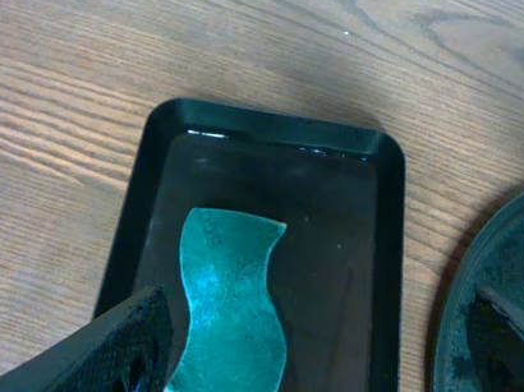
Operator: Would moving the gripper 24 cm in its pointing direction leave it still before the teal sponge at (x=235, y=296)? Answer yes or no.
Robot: no
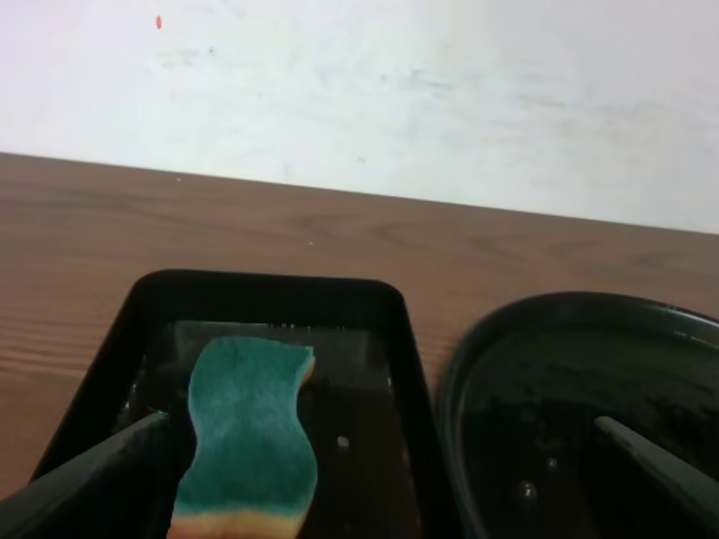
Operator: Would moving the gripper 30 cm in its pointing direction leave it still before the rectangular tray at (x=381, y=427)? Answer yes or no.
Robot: no
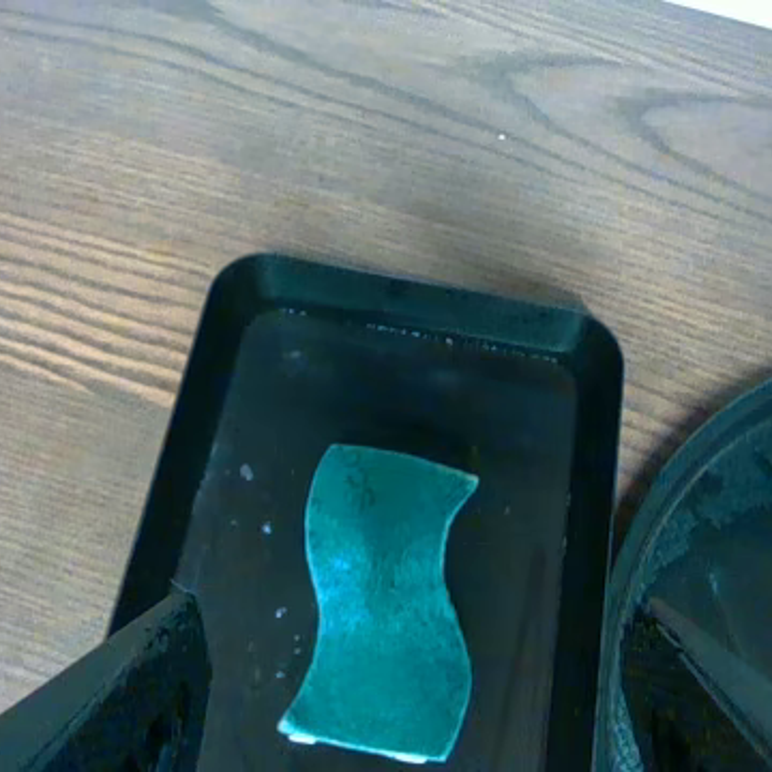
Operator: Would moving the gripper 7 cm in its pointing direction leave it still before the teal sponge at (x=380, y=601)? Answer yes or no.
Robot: yes
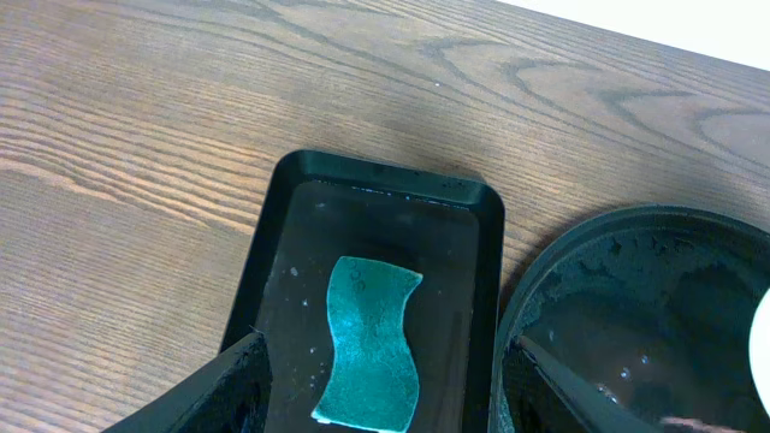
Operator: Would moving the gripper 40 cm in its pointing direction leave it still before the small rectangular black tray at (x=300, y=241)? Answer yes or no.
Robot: no
